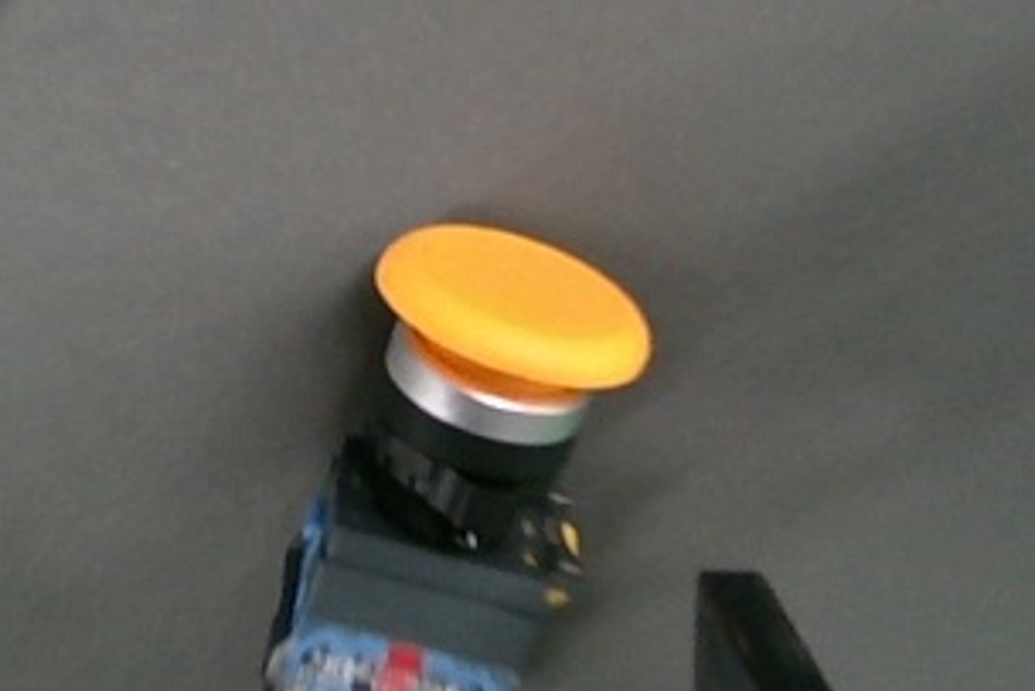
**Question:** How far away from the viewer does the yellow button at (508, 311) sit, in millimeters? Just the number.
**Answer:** 183

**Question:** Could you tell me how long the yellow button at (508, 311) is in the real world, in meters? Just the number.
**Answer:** 0.039

